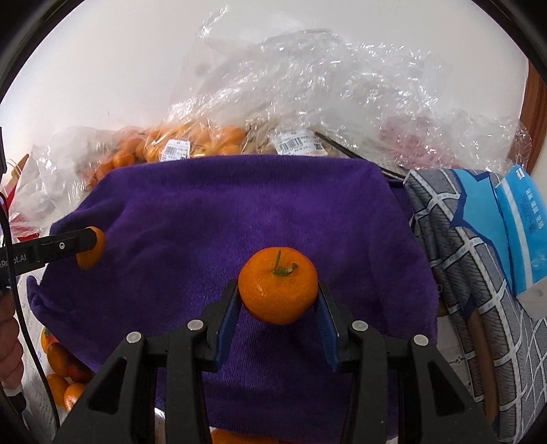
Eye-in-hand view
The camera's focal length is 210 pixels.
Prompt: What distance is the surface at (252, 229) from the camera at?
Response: Estimated at 17.5 cm.

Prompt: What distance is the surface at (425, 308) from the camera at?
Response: Estimated at 8.7 cm.

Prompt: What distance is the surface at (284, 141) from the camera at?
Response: Estimated at 20.7 cm.

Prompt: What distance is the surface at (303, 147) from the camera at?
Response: Estimated at 20.6 cm.

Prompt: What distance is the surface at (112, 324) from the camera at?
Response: Estimated at 12.1 cm.

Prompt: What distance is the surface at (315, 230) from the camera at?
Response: Estimated at 17.0 cm.

